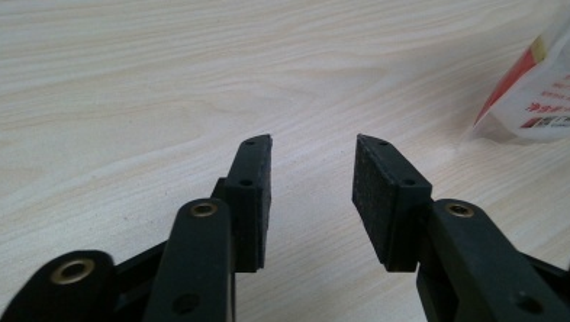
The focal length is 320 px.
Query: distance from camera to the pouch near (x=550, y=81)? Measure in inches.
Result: Its depth is about 5.4 in.
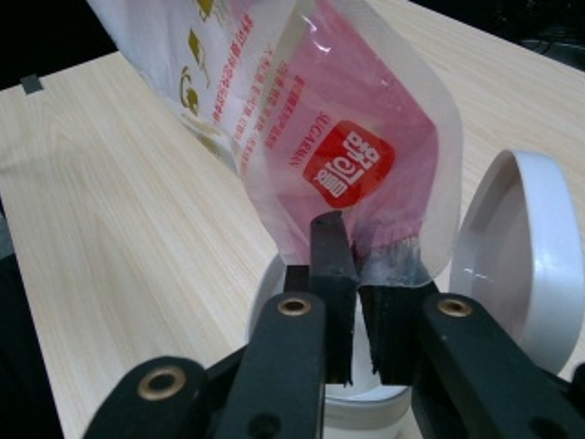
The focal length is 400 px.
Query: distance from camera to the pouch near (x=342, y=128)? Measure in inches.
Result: Its depth is about 3.8 in.
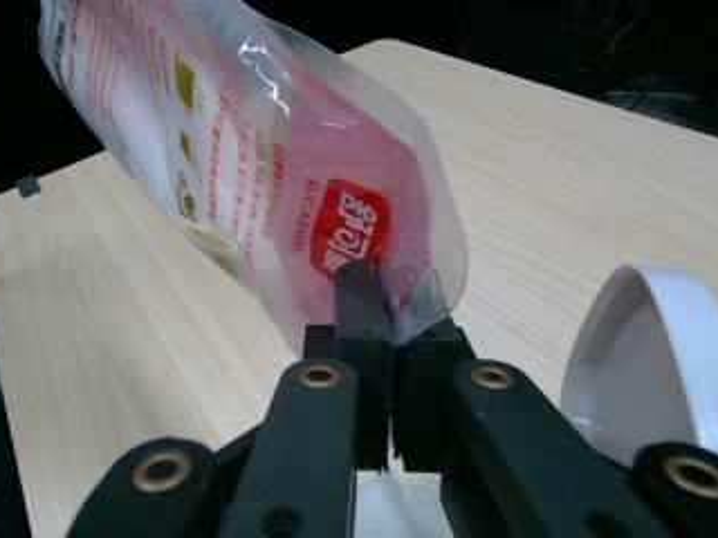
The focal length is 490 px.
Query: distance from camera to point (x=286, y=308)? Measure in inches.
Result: Its depth is about 6.1 in.
